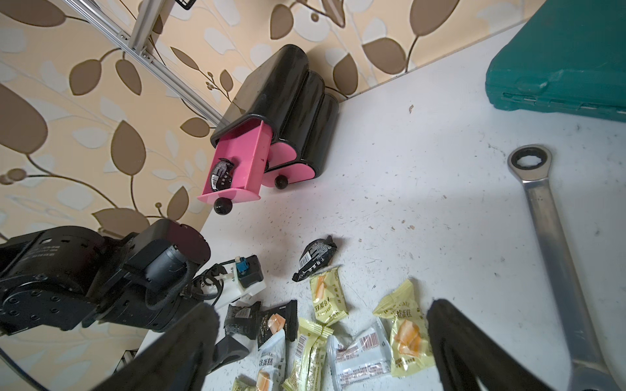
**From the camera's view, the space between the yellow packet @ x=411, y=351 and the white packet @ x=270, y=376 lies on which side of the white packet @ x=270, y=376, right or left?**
right

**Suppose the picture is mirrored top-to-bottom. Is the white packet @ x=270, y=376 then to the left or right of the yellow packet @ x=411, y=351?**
left

